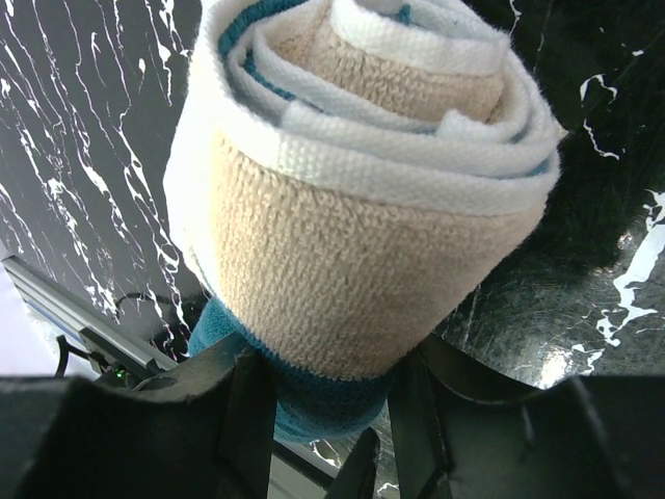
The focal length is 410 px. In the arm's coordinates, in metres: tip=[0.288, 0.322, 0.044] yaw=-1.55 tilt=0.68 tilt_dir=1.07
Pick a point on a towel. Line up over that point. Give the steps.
Towel: pixel (364, 160)
Where the gripper would land: (379, 263)
Gap right in the image ≈ 0.038 m, ignoring height (the point only appears left of the landing spot because of the viewpoint)
Gap up in the image ≈ 0.074 m
Image right, in the arm's axes = (cos(yaw), sin(yaw)) = (cos(-1.55), sin(-1.55)) = (0.021, -1.000)
Image up, in the arm's axes = (-sin(yaw), cos(yaw)) = (1.000, 0.021)
Move = gap right × image right + gap up × image up = 0.038 × (0.021, -1.000) + 0.074 × (1.000, 0.021) = (0.075, -0.036) m
Goal = tip + move = (0.288, 0.322) + (0.075, -0.036) = (0.363, 0.286) m
Distance to move = √(0.075² + (-0.036)²) = 0.083 m
Lined up before moving (within 0.02 m)? 0.083 ≥ 0.02, so no
